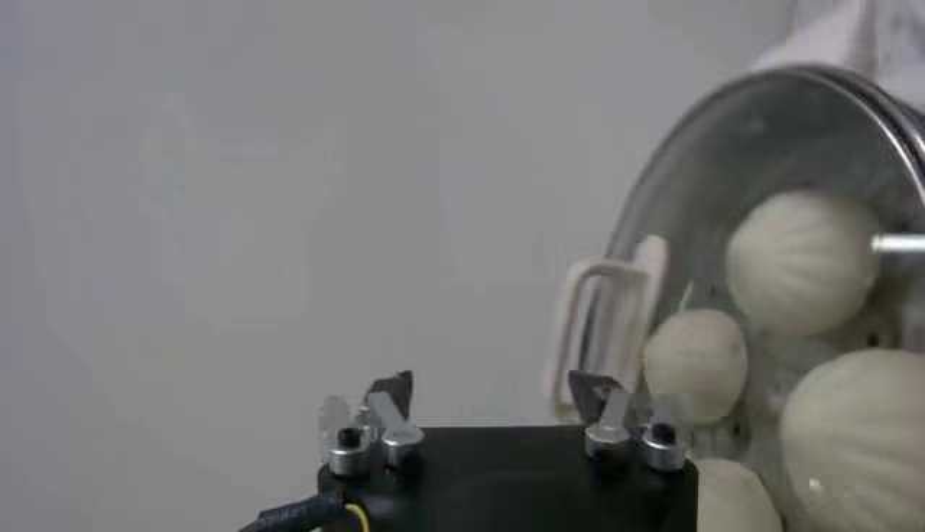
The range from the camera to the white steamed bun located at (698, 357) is 0.29 metres.
